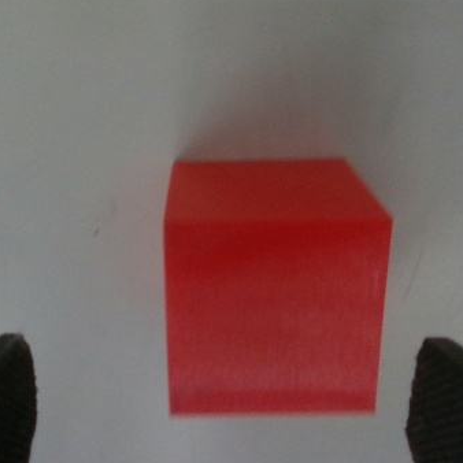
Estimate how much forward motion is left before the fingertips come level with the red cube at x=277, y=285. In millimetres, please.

Roughly 16 mm.

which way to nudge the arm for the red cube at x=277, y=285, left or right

Pretty sure it's right.

